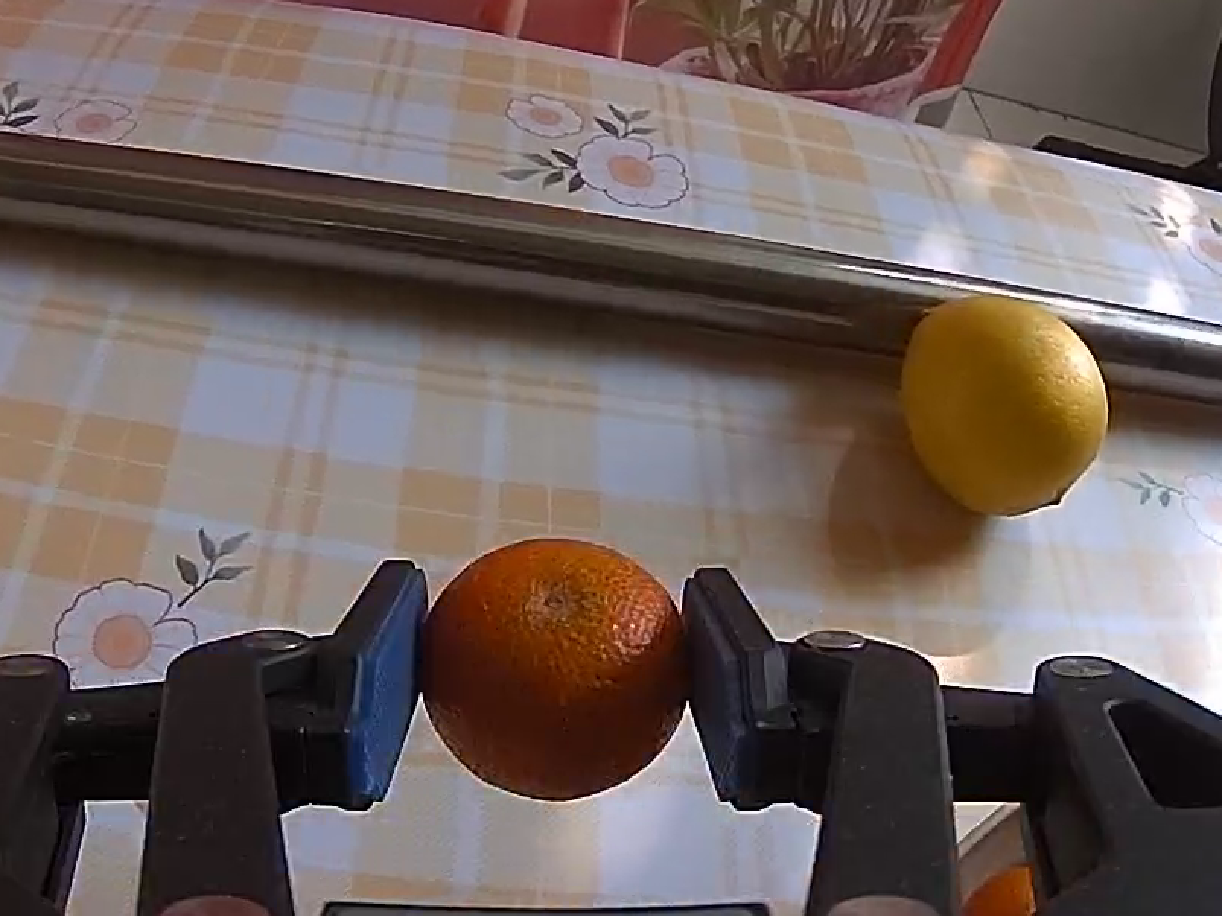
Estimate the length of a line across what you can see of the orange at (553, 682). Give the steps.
Physical span: about 3.2 cm
Edge pixels: (553, 539), (553, 799)
Apparent span = 799 - 539 = 260 px
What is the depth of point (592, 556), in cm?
13.8
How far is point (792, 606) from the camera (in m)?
0.270
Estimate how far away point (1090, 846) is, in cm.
6.8
